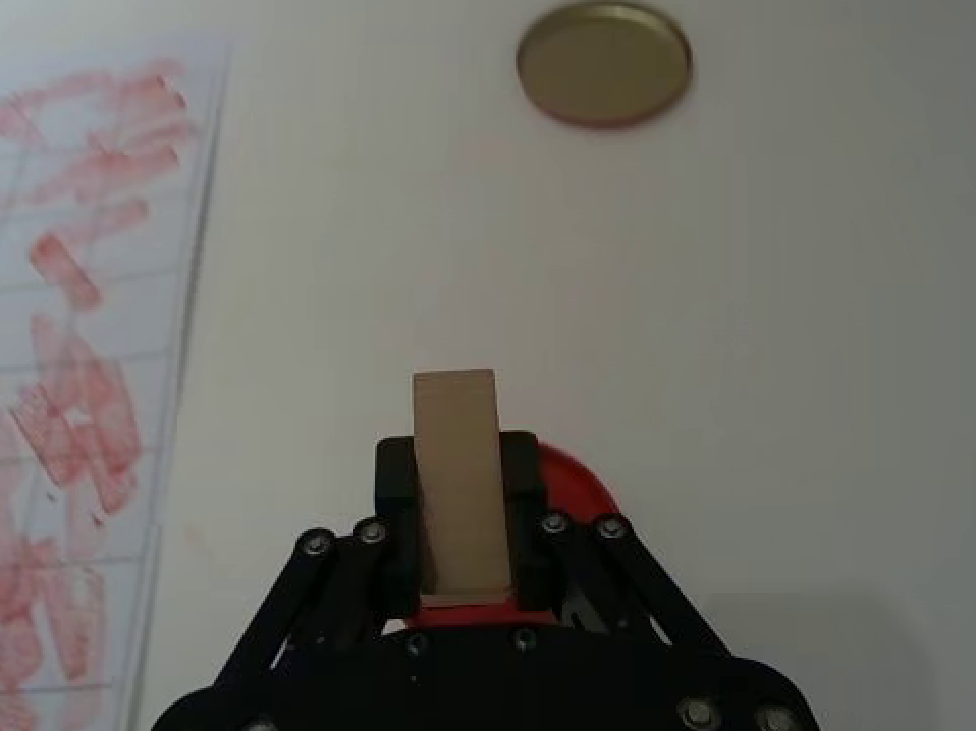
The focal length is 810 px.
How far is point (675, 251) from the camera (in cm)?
26.0
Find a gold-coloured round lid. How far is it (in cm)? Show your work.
Pixel: (604, 64)
Edge pixels: (518, 64), (691, 64)
Size in pixels = 691 - 518 = 173 px
True size ≈ 6.4 cm
Depth = focal length * true size / size in pixels = 810 * 6.4 / 173 = 30.0 cm
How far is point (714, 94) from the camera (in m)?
0.293
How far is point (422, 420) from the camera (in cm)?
16.3
